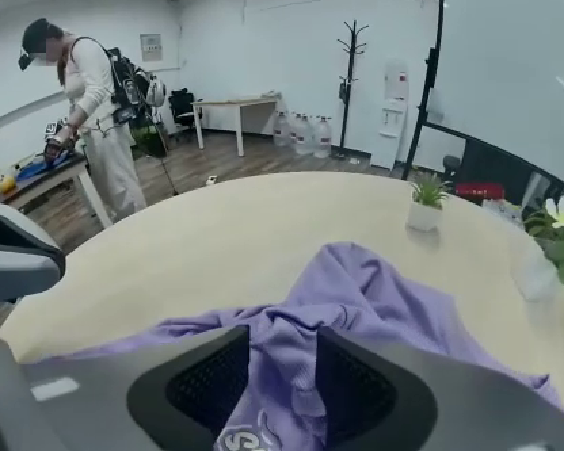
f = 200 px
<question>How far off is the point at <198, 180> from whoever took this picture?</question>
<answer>Maybe 2.208 m.</answer>
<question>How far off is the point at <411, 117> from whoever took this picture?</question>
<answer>Maybe 1.991 m.</answer>
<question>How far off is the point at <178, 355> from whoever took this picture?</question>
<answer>Maybe 0.064 m.</answer>
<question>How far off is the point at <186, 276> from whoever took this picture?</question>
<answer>Maybe 0.224 m.</answer>
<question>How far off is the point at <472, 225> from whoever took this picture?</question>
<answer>Maybe 0.295 m.</answer>
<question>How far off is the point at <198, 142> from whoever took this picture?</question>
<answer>Maybe 3.182 m.</answer>
